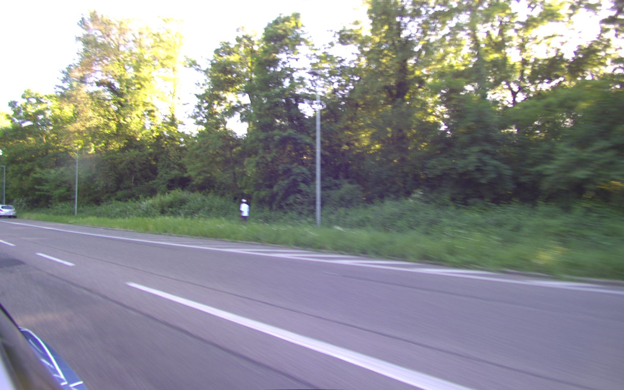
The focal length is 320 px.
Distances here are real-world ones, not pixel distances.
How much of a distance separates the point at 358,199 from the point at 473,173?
21.2ft

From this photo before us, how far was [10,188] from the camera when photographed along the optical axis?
55.6 meters

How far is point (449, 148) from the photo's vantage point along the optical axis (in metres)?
16.3

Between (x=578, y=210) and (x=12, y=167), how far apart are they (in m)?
71.8

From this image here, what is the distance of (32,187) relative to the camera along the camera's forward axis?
48.1 meters

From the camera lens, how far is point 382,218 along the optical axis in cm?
1551

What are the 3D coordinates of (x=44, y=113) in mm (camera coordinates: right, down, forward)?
(-40157, -11882, 49553)

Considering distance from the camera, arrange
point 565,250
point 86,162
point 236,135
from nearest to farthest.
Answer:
point 565,250, point 236,135, point 86,162

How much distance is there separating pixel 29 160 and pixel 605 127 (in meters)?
67.8

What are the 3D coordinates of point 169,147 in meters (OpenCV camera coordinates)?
(-15.12, -4.97, 35.69)

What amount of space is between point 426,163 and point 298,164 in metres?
8.34

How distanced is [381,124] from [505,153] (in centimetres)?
776

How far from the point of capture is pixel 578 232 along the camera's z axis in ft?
36.0

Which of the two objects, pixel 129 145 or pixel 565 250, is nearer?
pixel 565 250

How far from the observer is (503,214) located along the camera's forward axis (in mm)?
12918

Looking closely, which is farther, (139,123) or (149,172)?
(149,172)

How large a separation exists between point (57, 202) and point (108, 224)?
97.6 feet

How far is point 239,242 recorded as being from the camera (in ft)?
41.9

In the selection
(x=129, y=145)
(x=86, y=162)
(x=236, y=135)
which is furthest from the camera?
(x=129, y=145)

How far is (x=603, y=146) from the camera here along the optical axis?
12.3 metres

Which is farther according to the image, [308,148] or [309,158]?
[309,158]

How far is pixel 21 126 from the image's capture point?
5044 cm

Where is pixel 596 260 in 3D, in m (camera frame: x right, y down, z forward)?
(6.33, 1.42, 7.08)
